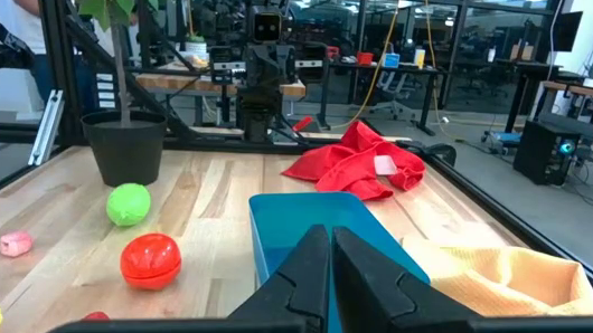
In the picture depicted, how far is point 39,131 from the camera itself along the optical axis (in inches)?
25.24

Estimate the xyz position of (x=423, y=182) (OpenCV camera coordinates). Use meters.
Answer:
(0.234, 0.030, 0.664)

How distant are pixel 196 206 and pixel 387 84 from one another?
4595mm

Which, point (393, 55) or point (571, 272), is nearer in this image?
point (571, 272)

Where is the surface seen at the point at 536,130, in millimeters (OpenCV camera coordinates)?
(2164, -327, 3229)

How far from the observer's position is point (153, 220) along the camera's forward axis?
468mm

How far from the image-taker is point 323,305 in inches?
2.42

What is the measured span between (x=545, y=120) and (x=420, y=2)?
198.4 centimetres

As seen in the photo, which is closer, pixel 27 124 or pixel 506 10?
pixel 27 124

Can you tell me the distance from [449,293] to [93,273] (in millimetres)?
350

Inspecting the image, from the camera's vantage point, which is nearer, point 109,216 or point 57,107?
point 109,216

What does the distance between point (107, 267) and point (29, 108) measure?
458.4 centimetres

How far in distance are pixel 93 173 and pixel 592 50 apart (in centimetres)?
478.3

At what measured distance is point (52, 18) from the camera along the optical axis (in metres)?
0.629

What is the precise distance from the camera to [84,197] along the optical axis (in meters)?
0.515

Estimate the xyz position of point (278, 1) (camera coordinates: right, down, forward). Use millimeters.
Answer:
(-30, -270, 605)

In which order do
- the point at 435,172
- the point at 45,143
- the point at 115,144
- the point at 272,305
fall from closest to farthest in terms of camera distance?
1. the point at 272,305
2. the point at 115,144
3. the point at 45,143
4. the point at 435,172

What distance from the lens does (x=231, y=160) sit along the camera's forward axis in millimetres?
702

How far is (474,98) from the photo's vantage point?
16.060 ft

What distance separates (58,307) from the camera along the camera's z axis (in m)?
0.311

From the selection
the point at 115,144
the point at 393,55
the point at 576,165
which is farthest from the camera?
the point at 393,55

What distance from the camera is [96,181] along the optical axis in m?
0.567

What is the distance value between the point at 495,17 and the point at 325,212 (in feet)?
16.469
